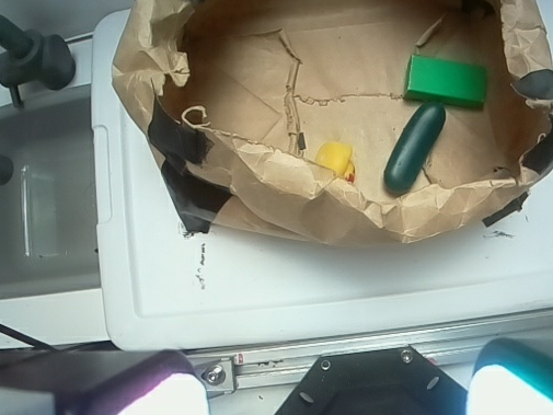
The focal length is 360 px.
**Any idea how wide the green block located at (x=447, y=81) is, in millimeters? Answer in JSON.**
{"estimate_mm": 34}

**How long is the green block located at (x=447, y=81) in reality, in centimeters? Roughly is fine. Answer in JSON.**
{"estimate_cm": 7}

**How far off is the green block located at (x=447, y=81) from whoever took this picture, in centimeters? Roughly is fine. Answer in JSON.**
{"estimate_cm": 28}

